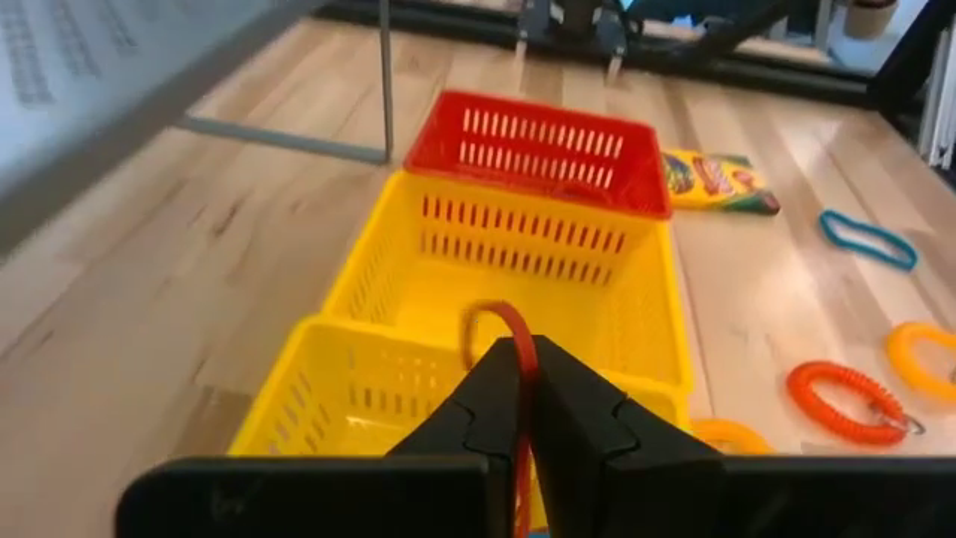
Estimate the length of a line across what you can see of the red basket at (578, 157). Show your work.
Actual span ≈ 15.3 cm
Edge pixels: (425, 128), (661, 173)
Apparent span = √((661 - 425)² + (173 - 128)²) = 240 px
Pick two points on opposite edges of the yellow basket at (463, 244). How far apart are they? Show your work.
Actual span ≈ 15.1 cm
Edge pixels: (356, 245), (680, 308)
Apparent span = √((680 - 356)² + (308 - 245)²) = 330 px
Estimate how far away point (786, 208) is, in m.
0.389
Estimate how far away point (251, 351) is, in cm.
24.5
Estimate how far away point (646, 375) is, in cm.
22.1
